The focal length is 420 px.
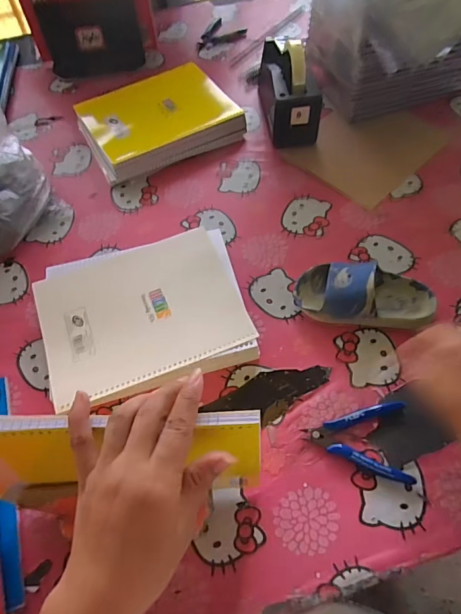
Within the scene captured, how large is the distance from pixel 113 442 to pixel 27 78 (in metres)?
0.918

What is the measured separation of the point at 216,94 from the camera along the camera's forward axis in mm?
759

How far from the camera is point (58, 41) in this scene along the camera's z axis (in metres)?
0.871

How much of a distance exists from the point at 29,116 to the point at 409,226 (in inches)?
29.15

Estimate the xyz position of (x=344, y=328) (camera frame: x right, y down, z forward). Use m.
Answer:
(0.149, 0.028, 0.550)

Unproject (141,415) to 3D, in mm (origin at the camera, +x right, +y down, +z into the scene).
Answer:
(-59, 72, 278)

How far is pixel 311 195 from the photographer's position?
68.0cm

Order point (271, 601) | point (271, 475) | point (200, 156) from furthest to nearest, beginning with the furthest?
point (200, 156) > point (271, 475) > point (271, 601)

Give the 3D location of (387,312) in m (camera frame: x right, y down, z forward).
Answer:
(0.208, 0.007, 0.556)

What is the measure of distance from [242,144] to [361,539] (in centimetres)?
63.8

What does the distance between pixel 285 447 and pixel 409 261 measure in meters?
0.322

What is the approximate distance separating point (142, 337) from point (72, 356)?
8.7 cm

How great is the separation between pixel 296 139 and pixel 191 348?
438mm

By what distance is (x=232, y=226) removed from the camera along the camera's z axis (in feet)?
2.135

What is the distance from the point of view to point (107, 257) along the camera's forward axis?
0.585 meters

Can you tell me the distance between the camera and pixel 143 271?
0.570 meters

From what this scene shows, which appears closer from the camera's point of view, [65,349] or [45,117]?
[65,349]

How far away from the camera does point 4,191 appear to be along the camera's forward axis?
0.601m

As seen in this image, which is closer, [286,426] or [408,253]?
[286,426]

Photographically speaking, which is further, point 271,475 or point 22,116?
point 22,116

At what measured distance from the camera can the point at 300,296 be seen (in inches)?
22.23

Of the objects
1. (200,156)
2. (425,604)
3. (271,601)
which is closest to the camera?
(271,601)

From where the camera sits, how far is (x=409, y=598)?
1091mm
